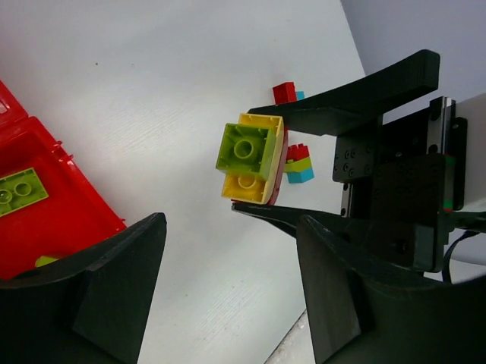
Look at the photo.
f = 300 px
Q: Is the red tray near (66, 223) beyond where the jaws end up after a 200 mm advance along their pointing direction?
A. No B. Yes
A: A
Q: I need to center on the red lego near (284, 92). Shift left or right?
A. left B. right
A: B
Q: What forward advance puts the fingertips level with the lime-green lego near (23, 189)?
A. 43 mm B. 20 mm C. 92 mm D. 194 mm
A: C
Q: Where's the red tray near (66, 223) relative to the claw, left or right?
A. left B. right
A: A
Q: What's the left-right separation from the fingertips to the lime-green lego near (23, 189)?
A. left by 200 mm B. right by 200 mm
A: A
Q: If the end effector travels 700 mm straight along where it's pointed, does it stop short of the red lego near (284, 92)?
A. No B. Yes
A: A
